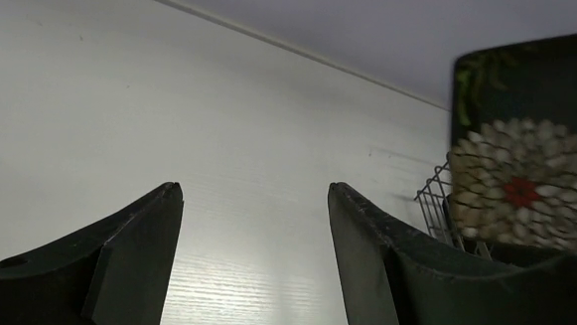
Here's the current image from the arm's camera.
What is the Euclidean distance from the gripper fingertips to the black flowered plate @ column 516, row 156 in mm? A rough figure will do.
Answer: 286 millimeters
